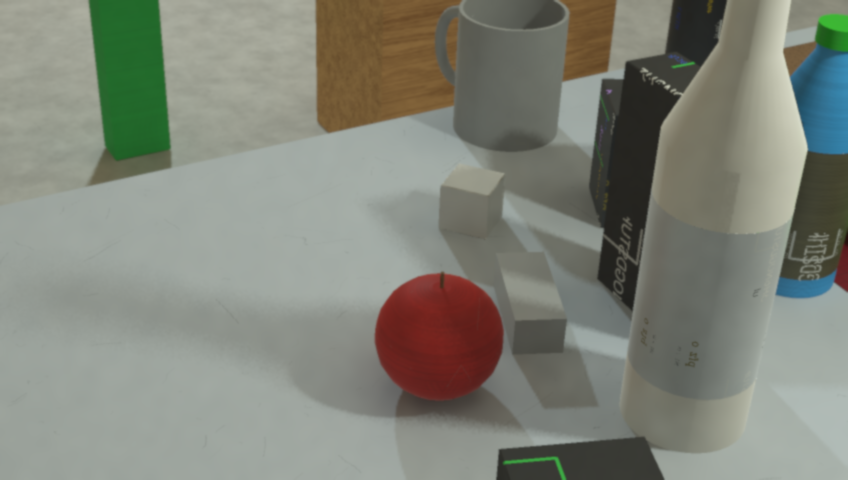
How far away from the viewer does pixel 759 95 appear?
0.622 meters

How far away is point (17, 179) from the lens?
2177 mm

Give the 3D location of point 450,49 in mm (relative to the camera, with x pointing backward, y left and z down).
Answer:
(-2149, -46, -327)

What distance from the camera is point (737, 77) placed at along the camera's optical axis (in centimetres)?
62.2

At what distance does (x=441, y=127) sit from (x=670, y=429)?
1.390 feet

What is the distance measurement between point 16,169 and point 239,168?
134.2 cm

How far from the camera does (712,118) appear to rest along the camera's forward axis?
0.630m

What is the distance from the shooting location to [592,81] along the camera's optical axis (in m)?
1.159

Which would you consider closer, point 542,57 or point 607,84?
point 607,84

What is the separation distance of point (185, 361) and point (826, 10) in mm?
2561

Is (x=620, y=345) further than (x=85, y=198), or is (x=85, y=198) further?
(x=85, y=198)

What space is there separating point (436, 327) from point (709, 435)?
169 millimetres

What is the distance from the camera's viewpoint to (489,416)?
0.748m

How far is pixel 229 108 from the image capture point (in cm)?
244.1

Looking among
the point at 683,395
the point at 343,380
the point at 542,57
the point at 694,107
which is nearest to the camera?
the point at 694,107

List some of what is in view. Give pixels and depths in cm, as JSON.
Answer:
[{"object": "mug", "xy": [506, 71], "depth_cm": 99.7}]

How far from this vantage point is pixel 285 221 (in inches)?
36.57

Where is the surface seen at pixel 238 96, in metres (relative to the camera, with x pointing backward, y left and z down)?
(-2.488, 0.369, -0.286)
